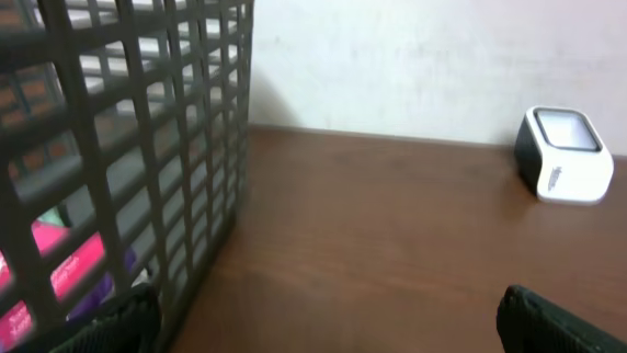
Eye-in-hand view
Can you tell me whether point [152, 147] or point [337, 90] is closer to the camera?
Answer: Point [152, 147].
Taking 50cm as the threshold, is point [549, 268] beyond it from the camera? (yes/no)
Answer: No.
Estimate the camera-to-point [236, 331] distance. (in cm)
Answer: ~27.7cm.
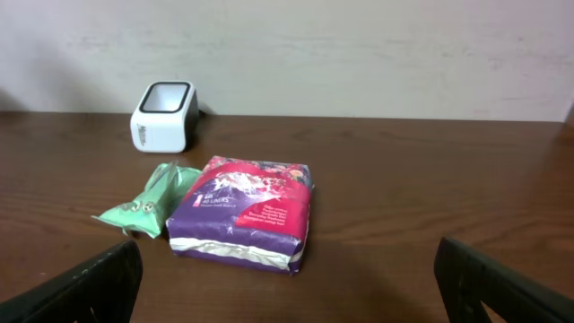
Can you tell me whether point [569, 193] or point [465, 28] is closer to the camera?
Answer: Point [569, 193].
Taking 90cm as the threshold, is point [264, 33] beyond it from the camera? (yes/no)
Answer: No.
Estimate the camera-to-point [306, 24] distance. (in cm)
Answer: ~51.5cm.
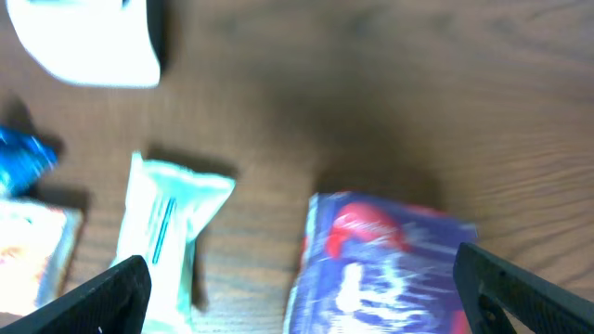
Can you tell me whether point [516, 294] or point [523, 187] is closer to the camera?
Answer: Point [516, 294].
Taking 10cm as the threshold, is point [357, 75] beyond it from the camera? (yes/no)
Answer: Yes.
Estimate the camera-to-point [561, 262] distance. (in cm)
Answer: ~30.1cm.
